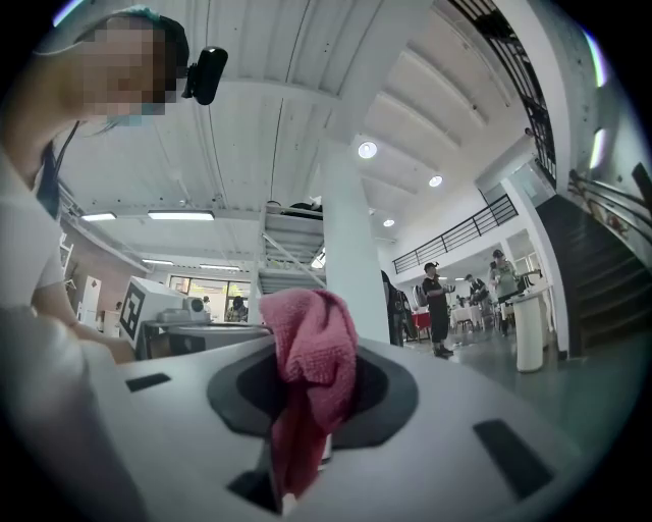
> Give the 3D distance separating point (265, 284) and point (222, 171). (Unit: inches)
65.5 in.
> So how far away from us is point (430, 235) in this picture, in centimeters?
630.3 cm.
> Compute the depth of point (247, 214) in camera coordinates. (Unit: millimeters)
2446 mm.
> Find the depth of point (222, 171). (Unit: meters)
1.664 m.
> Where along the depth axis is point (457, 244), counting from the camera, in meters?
5.260 m.
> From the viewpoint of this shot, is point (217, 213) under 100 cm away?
No.
